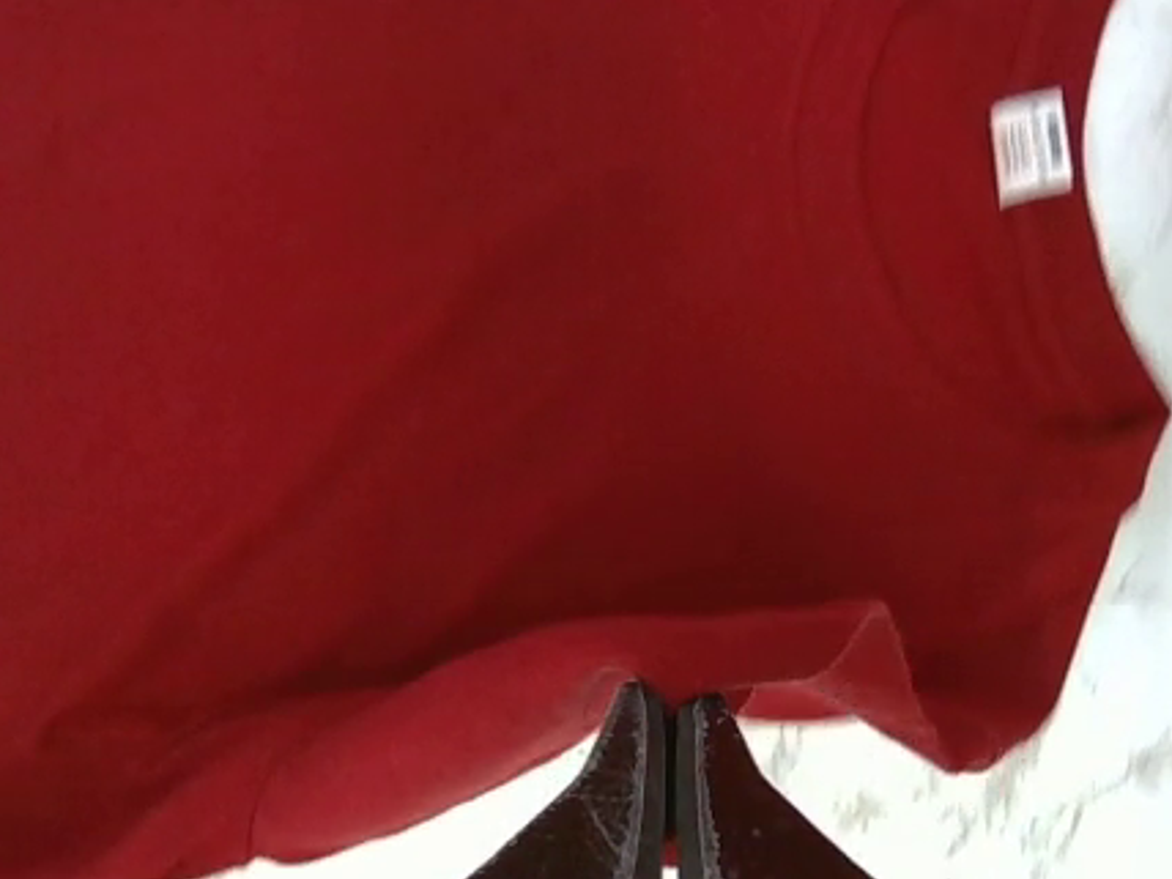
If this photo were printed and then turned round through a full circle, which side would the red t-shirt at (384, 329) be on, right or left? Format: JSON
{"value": "left"}

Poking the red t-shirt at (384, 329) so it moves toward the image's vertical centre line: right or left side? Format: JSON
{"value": "left"}

